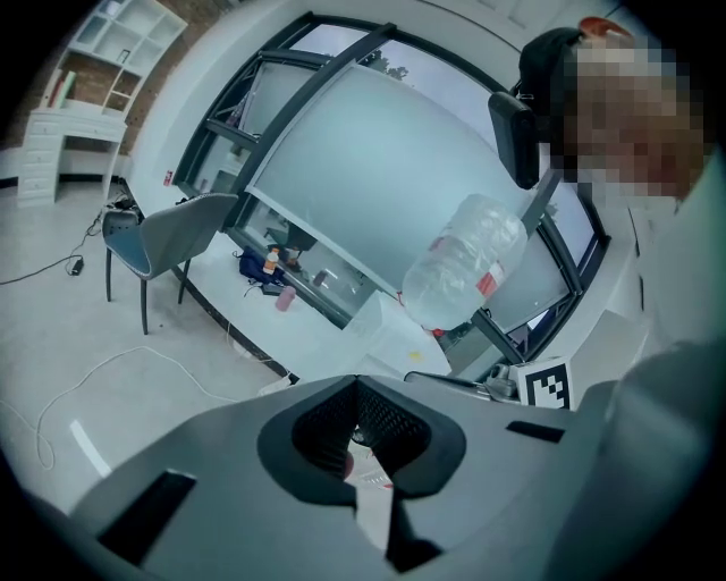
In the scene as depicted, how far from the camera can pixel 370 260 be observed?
42.74 inches

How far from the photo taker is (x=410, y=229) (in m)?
1.000

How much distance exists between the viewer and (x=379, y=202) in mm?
976

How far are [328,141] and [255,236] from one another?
2.949 ft

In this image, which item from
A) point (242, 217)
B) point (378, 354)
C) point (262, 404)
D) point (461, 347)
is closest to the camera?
point (262, 404)

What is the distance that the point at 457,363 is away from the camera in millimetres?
1626

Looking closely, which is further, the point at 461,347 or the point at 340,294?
the point at 461,347

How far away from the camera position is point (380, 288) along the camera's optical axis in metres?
1.183

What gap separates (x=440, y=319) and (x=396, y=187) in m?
0.841

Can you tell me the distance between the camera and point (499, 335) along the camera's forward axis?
1023 mm

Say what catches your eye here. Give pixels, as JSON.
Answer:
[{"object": "grey moulded chair", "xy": [160, 240]}]

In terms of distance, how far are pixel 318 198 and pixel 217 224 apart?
0.619 m

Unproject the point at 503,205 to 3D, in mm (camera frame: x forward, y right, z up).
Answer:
(382, 417, 244)

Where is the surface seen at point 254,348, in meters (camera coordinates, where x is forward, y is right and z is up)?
(0.932, -0.644, -0.365)

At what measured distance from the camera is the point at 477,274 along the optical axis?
16.13 inches

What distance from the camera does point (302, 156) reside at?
94.2 centimetres

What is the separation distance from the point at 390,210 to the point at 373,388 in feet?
3.481

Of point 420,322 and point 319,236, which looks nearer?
point 420,322
